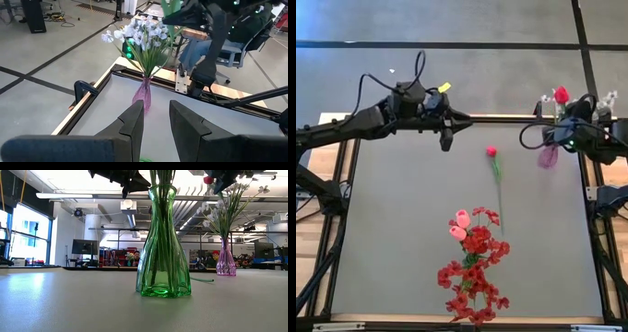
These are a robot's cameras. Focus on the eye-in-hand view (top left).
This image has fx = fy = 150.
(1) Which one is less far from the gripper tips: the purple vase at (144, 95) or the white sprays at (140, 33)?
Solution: white sprays
